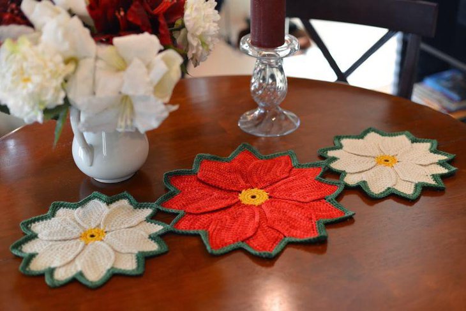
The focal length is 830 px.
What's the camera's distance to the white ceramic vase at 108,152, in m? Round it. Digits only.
1.4
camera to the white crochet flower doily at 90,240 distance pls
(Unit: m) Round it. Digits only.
1.3
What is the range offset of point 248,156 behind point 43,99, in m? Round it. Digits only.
0.3
